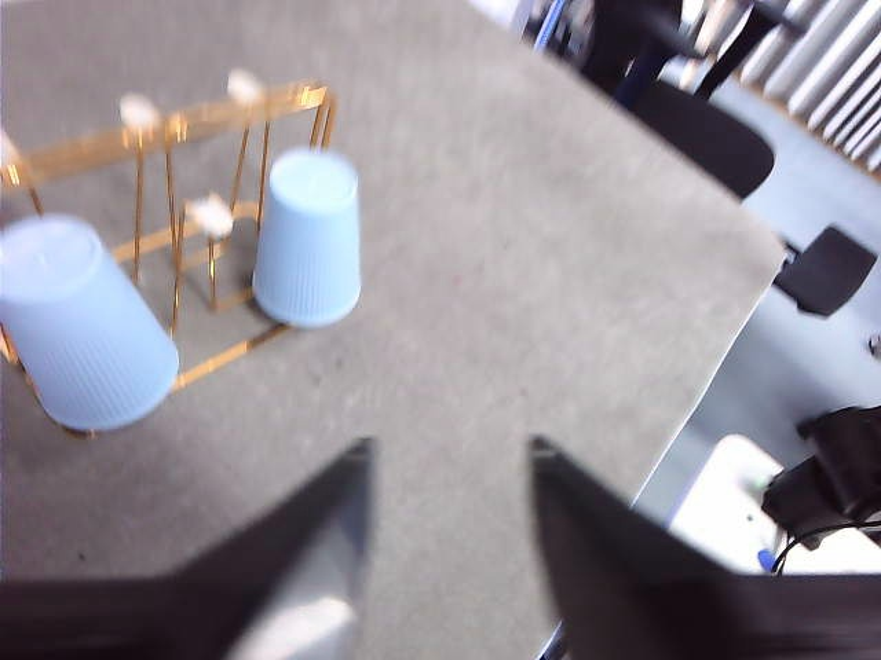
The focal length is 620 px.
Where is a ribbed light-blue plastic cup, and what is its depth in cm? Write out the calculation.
Pixel: (99, 358)
Endpoints: (8, 228), (137, 418)
Size in pixels = √((137 - 8)² + (418 - 228)²) = 230 px
Real size ≈ 13.1 cm
Distance = focal length × real size / size in pixels = 620 × 13.1 / 230 = 35.3 cm
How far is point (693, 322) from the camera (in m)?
0.69
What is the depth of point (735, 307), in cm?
72.5
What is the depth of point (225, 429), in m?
0.45
